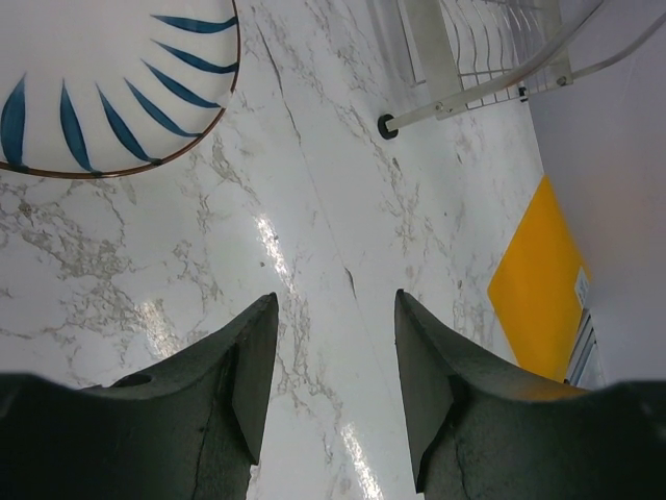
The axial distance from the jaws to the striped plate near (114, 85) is 0.127m.
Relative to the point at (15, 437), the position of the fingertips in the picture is higher.
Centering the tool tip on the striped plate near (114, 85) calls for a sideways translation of 0.119m to the left.
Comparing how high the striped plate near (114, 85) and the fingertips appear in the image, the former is higher.
